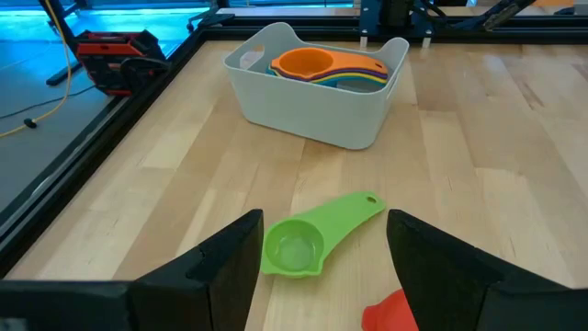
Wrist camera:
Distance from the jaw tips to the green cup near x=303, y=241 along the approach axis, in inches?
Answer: 4.9
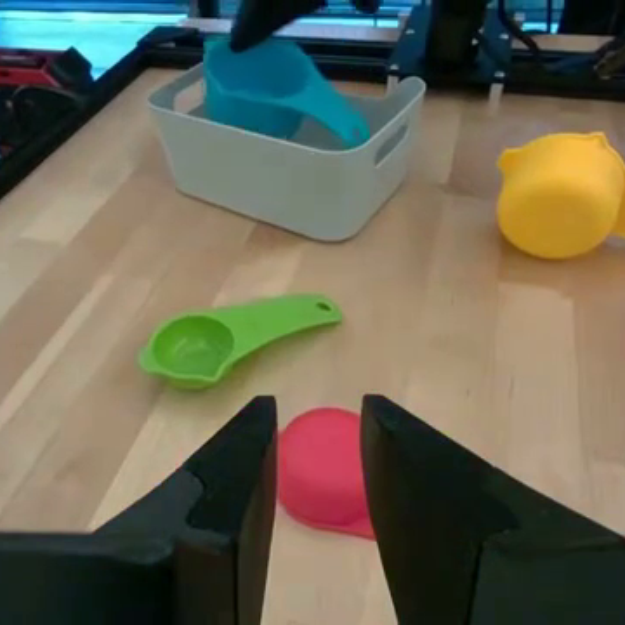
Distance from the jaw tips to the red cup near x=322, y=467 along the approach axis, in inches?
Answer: 5.2
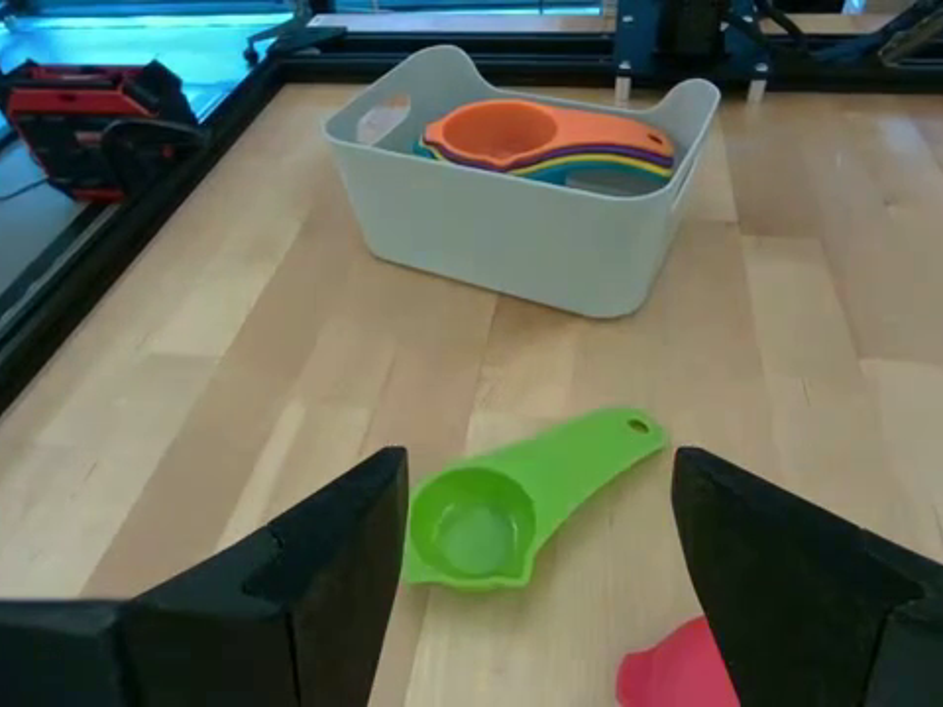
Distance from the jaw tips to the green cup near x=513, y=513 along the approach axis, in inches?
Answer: 4.8
